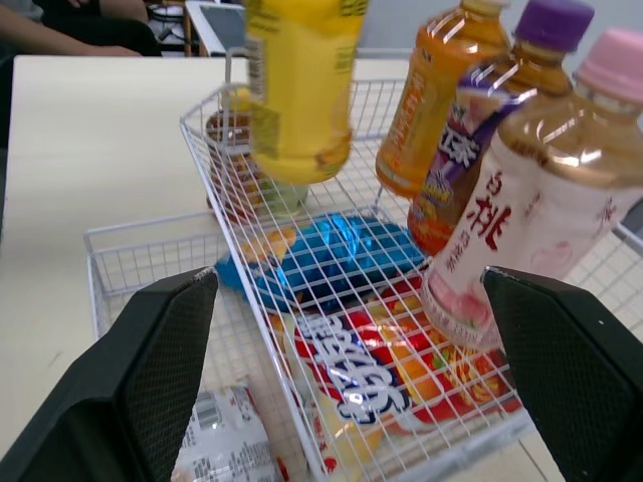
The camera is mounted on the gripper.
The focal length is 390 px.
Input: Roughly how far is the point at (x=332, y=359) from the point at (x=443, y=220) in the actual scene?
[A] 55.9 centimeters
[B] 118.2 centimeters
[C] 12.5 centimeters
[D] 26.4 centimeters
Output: C
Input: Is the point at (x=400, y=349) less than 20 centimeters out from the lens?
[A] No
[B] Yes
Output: A
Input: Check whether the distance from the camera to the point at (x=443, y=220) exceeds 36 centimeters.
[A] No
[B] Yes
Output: A
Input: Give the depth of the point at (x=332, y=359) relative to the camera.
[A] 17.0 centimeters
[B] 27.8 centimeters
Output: B
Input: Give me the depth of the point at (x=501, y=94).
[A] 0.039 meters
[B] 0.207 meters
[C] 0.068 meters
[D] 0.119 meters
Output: B
